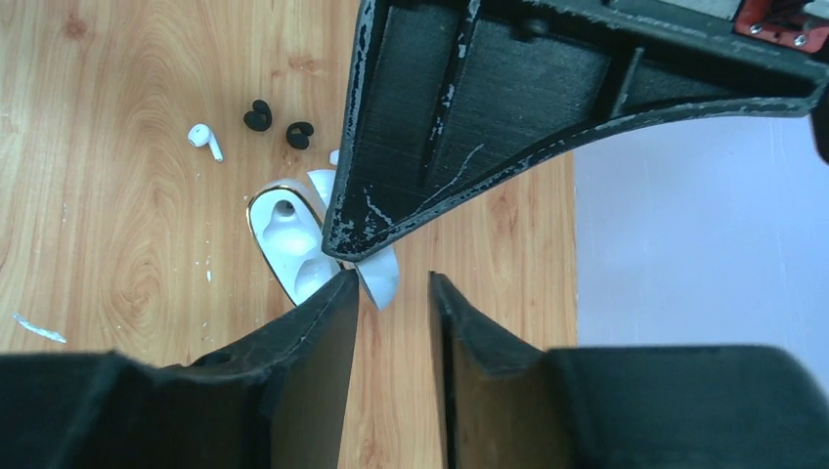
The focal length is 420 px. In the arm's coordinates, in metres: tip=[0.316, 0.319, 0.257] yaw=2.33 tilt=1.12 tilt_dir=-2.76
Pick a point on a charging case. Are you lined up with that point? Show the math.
Charging case: at (285, 207)
Where the gripper would land, going straight down: (393, 282)
Gap right in the picture ≈ -0.035 m
Gap up in the picture ≈ 0.026 m
Picture right, in the arm's axes = (cos(yaw), sin(yaw)) = (cos(2.33), sin(2.33)) = (-0.688, 0.725)
Picture up, in the arm's axes = (-sin(yaw), cos(yaw)) = (-0.725, -0.688)
Move = gap right · picture right + gap up · picture up = -0.035 · (-0.688, 0.725) + 0.026 · (-0.725, -0.688) = (0.005, -0.043) m
Goal = tip + move = (0.316, 0.319) + (0.005, -0.043) = (0.321, 0.276) m
Length of the move = √(0.005² + (-0.043)²) = 0.043 m
Lined up (within 0.02 m)? 0.043 ≥ 0.02, so no
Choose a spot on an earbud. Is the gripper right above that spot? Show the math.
Earbud: at (199, 136)
Where the gripper would land, going straight down: (393, 282)
Gap right in the picture ≈ -0.027 m
Gap up in the picture ≈ 0.114 m
Picture right, in the arm's axes = (cos(yaw), sin(yaw)) = (cos(2.33), sin(2.33)) = (-0.688, 0.725)
Picture up, in the arm's axes = (-sin(yaw), cos(yaw)) = (-0.725, -0.688)
Move = gap right · picture right + gap up · picture up = -0.027 · (-0.688, 0.725) + 0.114 · (-0.725, -0.688) = (-0.064, -0.098) m
Goal = tip + move = (0.316, 0.319) + (-0.064, -0.098) = (0.252, 0.221) m
Length of the move = √((-0.064)² + (-0.098)²) = 0.117 m
Lined up (within 0.02 m)? 0.117 ≥ 0.02, so no
